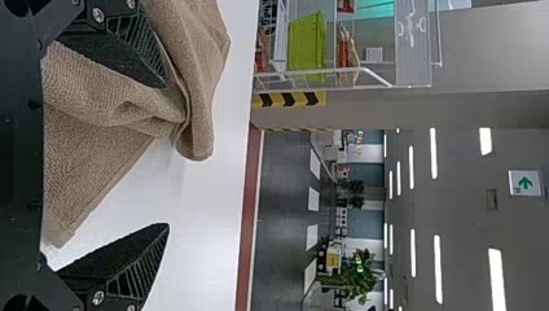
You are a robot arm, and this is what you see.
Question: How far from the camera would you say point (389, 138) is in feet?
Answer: About 39.8 feet.

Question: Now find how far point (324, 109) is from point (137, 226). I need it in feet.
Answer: About 7.3 feet.

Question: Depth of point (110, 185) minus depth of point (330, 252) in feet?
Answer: About -26.4 feet.

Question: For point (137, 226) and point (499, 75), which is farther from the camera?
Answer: Point (499, 75).

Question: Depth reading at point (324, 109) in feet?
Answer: About 8.0 feet.

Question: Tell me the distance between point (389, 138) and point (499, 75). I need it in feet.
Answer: About 35.3 feet.

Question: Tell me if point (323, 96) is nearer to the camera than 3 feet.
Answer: No.

